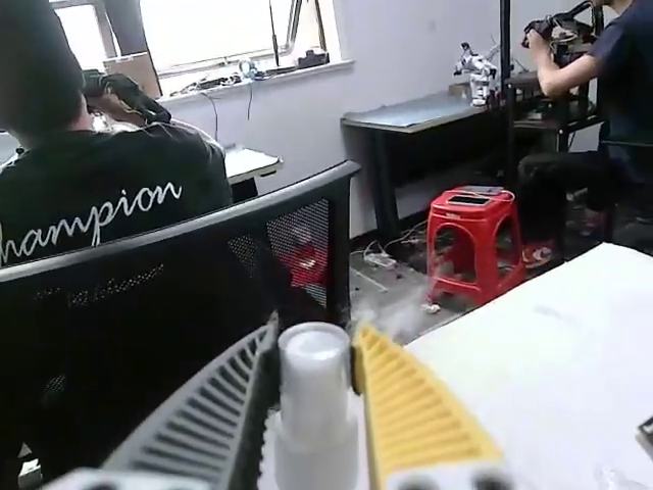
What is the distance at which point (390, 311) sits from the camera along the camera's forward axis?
164.4cm

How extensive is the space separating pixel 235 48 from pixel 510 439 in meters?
1.890

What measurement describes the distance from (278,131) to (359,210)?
0.523 metres

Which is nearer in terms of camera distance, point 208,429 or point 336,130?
point 208,429

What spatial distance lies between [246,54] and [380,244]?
0.986 m

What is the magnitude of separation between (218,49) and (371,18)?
0.699 metres

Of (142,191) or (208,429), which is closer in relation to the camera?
(208,429)

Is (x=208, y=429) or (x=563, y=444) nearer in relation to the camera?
(x=208, y=429)

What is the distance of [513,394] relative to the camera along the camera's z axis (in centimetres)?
37.5

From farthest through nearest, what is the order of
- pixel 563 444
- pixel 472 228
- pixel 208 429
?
pixel 472 228
pixel 563 444
pixel 208 429

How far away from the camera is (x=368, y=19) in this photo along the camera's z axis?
81.04 inches

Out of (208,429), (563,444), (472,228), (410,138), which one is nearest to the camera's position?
(208,429)

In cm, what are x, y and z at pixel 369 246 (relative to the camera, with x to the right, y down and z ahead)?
(22.4, 2.8, 205.2)

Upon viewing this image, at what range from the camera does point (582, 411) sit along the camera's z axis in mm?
357

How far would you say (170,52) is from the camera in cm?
181.1

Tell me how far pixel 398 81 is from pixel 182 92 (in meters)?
1.005

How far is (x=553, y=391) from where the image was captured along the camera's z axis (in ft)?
1.229

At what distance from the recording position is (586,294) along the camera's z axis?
46.9 cm

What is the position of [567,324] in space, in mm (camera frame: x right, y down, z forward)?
(234, 79, 437)

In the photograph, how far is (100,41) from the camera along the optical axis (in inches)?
65.74

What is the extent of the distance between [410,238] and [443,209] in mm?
554

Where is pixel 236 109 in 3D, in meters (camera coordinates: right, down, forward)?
(-0.339, -0.531, 1.883)

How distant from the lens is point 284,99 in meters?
1.968
